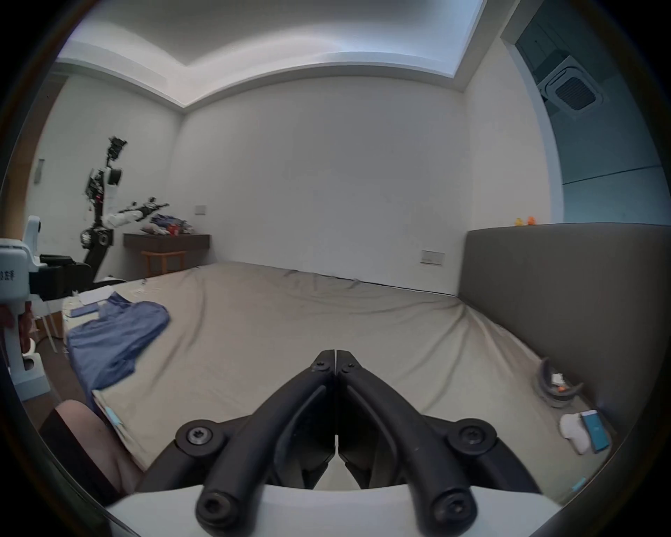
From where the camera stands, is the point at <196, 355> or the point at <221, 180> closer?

the point at <196, 355>

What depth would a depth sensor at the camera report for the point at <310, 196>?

about 1.47 meters

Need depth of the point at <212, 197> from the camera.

about 1.65 meters

